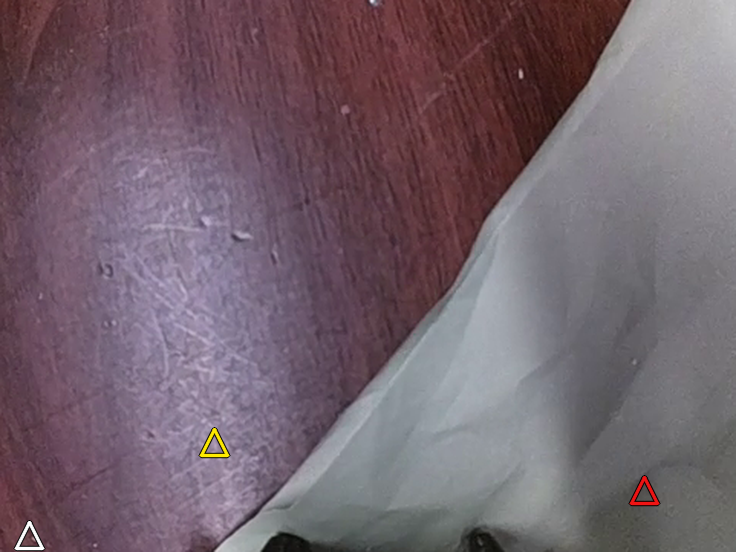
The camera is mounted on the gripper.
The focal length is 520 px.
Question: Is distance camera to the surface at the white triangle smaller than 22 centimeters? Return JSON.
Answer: {"answer": true}

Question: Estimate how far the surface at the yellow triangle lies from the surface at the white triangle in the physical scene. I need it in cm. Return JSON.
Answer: {"answer_cm": 6.1}

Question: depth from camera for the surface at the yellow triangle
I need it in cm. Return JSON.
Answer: {"answer_cm": 9.4}

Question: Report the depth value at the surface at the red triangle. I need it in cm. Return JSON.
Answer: {"answer_cm": 8.8}

